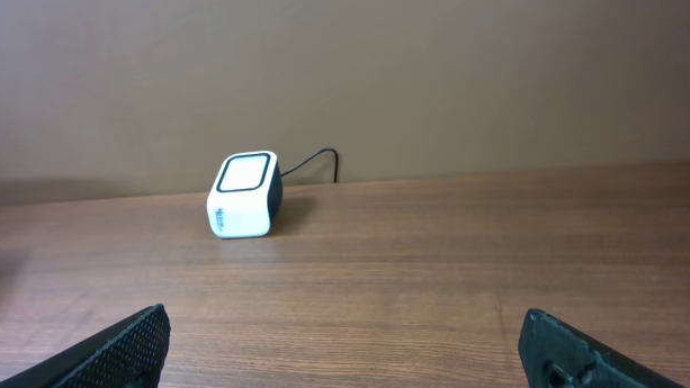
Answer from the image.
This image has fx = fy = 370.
### Please tell me whether the spot at pixel column 289, row 360 or the spot at pixel column 121, row 303 is farther from the camera.
The spot at pixel column 121, row 303 is farther.

### Please tell me whether the spot at pixel column 287, row 19 or the spot at pixel column 417, row 305 is farther from the camera.
The spot at pixel column 287, row 19 is farther.

### Please tell me whether the spot at pixel column 101, row 295 or the spot at pixel column 206, row 43 is farther from the camera.
The spot at pixel column 206, row 43 is farther.

### Depth estimate for the spot at pixel column 670, row 330, please.
About 29.2 cm from the camera.

